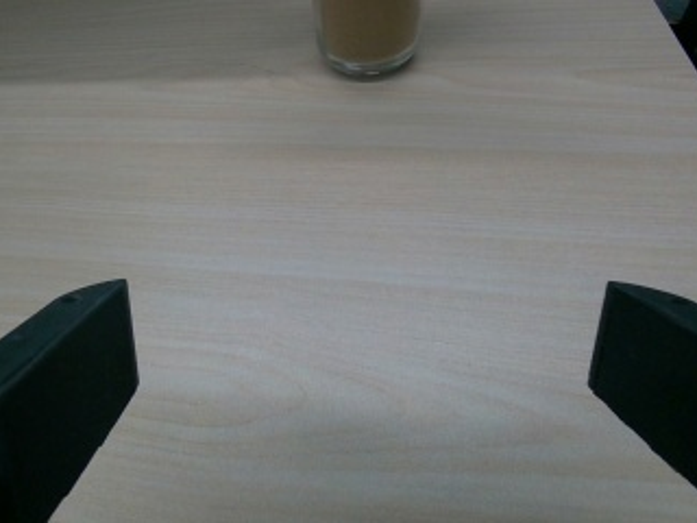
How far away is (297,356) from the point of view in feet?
0.492

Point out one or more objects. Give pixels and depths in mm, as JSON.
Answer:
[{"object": "pale wooden table", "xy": [314, 219], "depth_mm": 188}]

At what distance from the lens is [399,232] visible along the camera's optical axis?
181 millimetres

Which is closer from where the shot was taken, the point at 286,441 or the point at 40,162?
the point at 286,441

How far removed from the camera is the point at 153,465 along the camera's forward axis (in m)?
0.130

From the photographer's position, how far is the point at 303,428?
135mm

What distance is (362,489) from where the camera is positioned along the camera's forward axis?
12.4 centimetres

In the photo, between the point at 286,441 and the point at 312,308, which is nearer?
the point at 286,441

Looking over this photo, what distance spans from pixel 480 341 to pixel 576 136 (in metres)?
0.114

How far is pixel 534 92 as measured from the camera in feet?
0.765

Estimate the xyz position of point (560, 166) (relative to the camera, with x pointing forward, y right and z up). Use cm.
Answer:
(19.9, 8.6, 3.9)

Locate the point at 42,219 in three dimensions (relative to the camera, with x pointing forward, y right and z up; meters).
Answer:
(0.197, -0.134, 0.019)

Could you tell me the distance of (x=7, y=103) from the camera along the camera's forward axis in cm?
26.2

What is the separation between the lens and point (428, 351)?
149 millimetres

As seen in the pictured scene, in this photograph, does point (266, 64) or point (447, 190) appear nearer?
point (447, 190)

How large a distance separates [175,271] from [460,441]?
11.5 cm

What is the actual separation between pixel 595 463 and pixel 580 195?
103 millimetres

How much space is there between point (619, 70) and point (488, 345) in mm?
174
